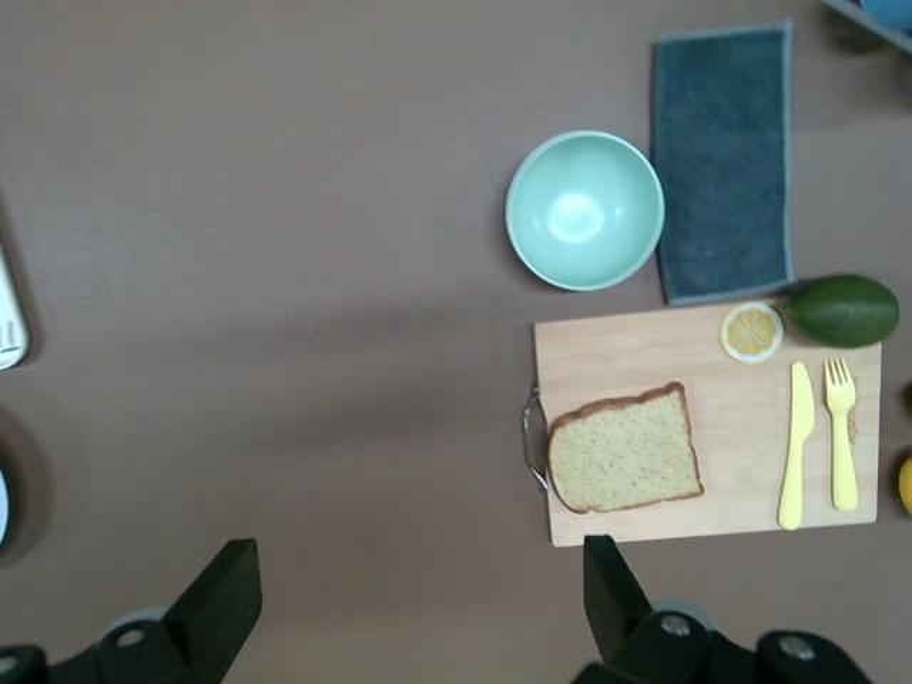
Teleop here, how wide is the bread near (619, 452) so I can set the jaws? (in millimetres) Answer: Probably around 143 millimetres.
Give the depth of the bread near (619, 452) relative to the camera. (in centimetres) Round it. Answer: That's 55 centimetres.
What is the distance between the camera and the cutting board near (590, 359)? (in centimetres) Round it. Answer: About 54 centimetres from the camera.
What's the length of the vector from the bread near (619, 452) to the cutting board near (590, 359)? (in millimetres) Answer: Straight line: 99 millimetres.
